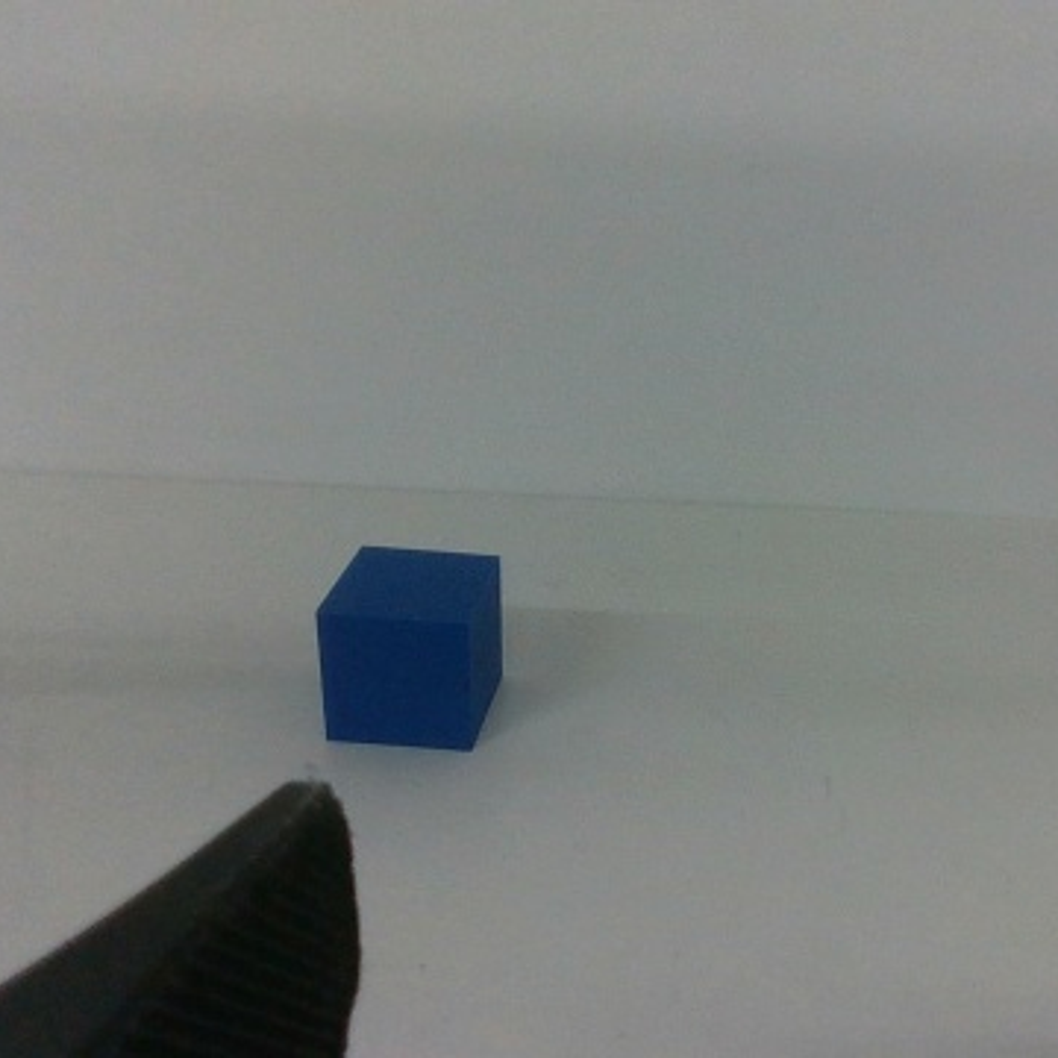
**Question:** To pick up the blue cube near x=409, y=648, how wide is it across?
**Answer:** 6.3 cm

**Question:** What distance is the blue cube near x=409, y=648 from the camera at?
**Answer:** 43.4 cm

